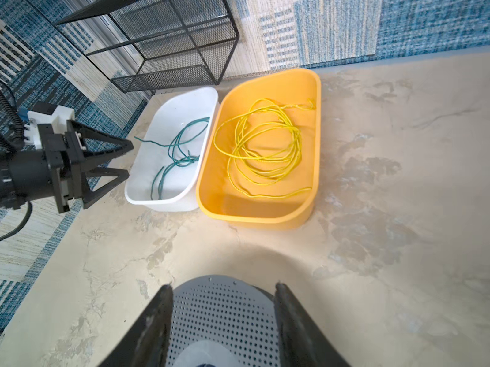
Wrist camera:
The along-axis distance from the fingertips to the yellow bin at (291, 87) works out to 0.317 m.
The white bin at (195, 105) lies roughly 0.424 m from the fingertips.
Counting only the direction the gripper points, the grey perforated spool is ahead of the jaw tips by 0.067 m.
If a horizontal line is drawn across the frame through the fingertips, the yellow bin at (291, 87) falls above it.
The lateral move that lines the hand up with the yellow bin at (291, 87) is 0.119 m right.
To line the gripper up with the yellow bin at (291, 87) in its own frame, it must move 0.063 m up.
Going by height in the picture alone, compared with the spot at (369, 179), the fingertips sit lower.
